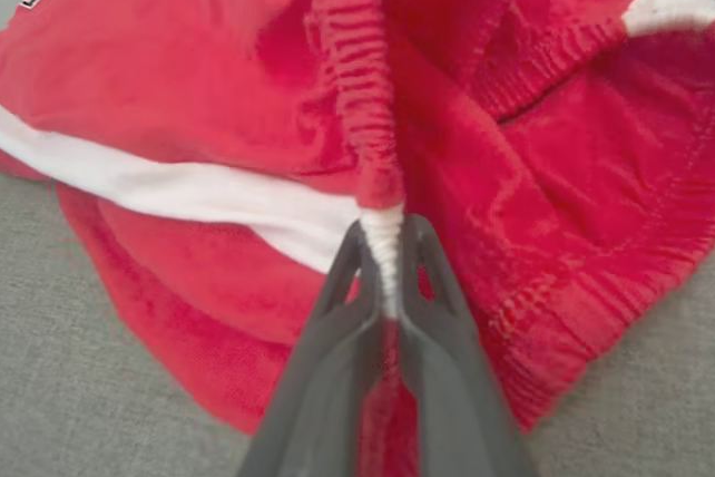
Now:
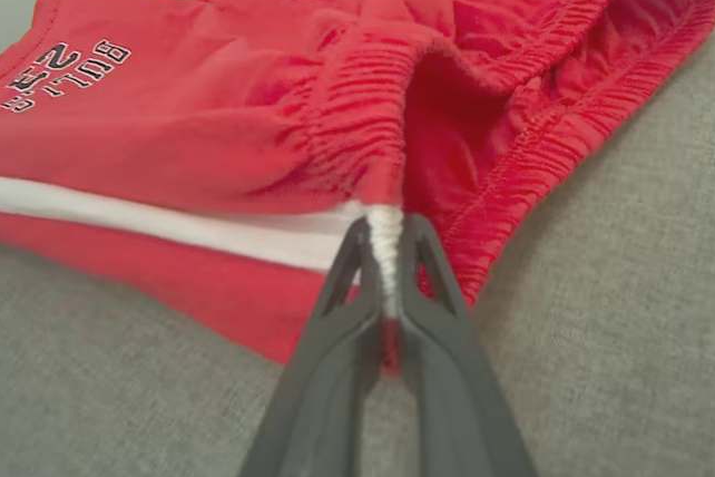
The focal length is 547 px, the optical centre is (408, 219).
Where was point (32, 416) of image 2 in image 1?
[66, 243]
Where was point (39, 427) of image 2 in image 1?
[75, 247]
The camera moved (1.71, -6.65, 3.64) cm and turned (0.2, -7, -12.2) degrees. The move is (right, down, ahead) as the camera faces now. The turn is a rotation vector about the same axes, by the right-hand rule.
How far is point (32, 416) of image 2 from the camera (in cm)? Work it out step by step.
Same point in image 1: (66, 243)
Lens distortion: small
Corrected for the turn = (66, 243) rotated by (-0.2, 7, 12.2) degrees = (155, 182)
Shift in y = 182 - 416 = -234 px
Pixels from centre = 182 - 219 = -37 px
Depth = (focal length × move down - pixels from centre × move ahead) / shift = (547 × (-6.65) - (-37) × 3.64) / (-234) = (-3637.55 - (-134.68)) / (-234) = -3502.87 / (-234) = 15.0 cm
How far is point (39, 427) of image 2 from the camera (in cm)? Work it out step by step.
Same point in image 1: (75, 247)
Lens distortion: small
Corrected for the turn = (75, 247) rotated by (-0.2, 7, 12.2) degrees = (162, 187)
Shift in y = 187 - 427 = -240 px
Pixels from centre = 187 - 219 = -32 px
Depth = (focal length × move down - pixels from centre × move ahead) / shift = (547 × (-6.65) - (-32) × 3.64) / (-240) = (-3637.55 - (-116.48)) / (-240) = -3521.07 / (-240) = 14.7 cm
